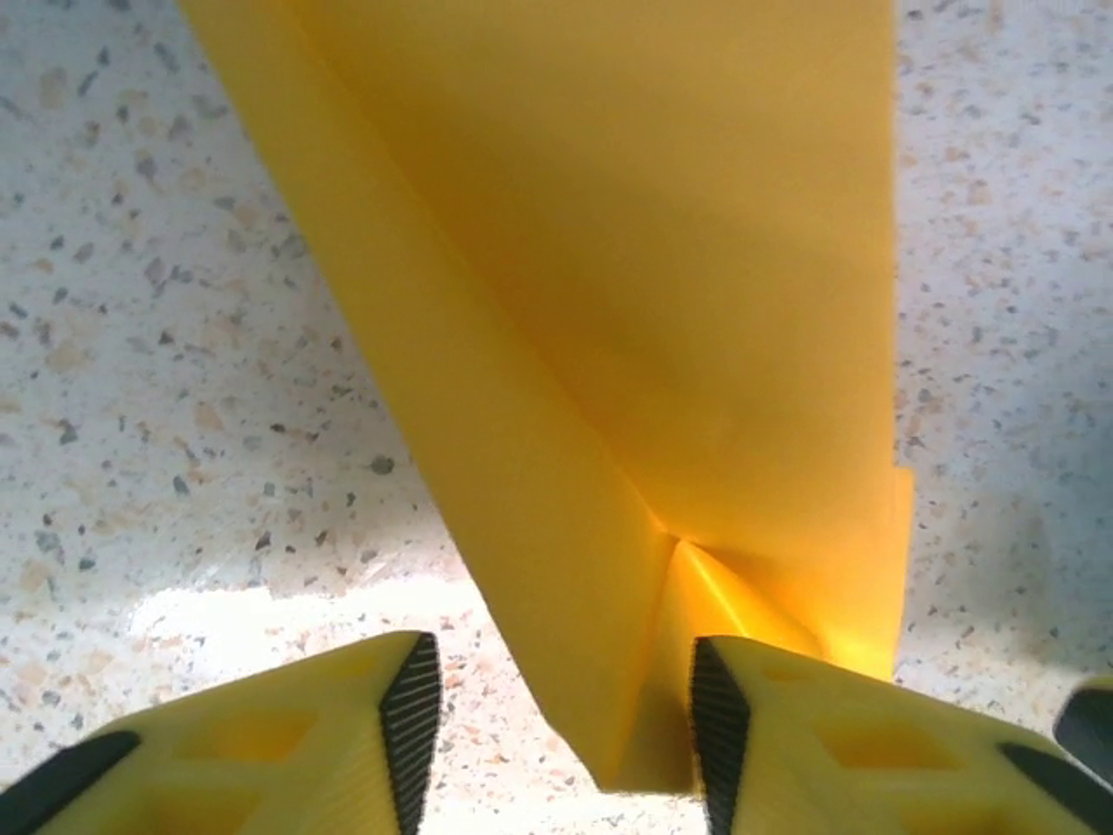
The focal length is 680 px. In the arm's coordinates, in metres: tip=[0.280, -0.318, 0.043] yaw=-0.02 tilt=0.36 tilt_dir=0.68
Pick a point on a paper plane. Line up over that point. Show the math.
Paper plane: pixel (696, 261)
Going straight down, the gripper lands at: (548, 630)
Gap right in the picture: about 0.030 m
Gap up in the picture: about 0.054 m
Picture right, in the arm's axes = (cos(yaw), sin(yaw)) = (cos(-0.02), sin(-0.02)) = (1.000, -0.020)
Picture up, in the arm's axes = (-sin(yaw), cos(yaw)) = (0.020, 1.000)
Move = gap right * picture right + gap up * picture up = 0.030 * (1.000, -0.020) + 0.054 * (0.020, 1.000) = (0.031, 0.053) m
Goal = tip + move = (0.280, -0.318) + (0.031, 0.053) = (0.311, -0.265) m
Length of the move = sqrt(0.031^2 + 0.053^2) = 0.061 m
Lined up before the move (within 0.02 m)? 0.061 >= 0.02, so no
